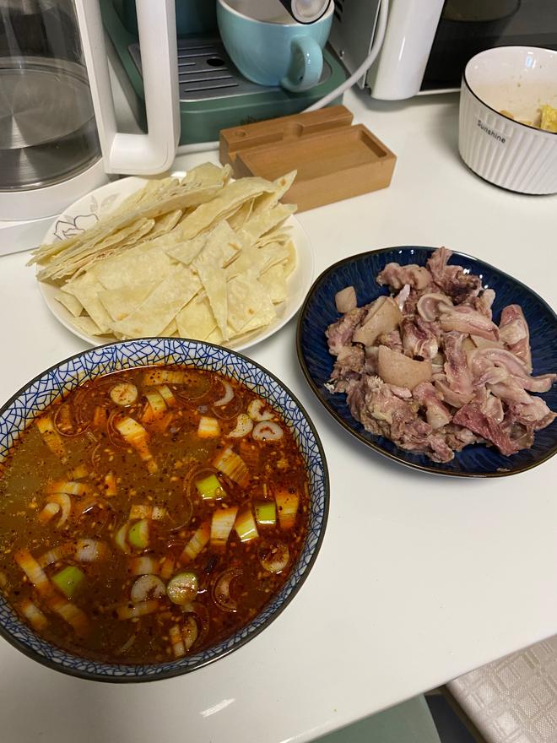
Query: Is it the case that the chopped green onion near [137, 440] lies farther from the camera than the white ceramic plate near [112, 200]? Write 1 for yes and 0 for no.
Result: 0
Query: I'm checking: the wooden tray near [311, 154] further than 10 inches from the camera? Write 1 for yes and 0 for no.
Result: 1
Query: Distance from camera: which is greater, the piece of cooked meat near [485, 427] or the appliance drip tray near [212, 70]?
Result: the appliance drip tray
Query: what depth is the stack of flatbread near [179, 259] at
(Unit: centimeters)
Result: 57.5 centimeters
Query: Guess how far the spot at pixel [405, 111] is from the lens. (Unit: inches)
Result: 32.2 inches
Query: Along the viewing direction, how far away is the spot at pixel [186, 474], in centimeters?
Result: 49.9 centimeters
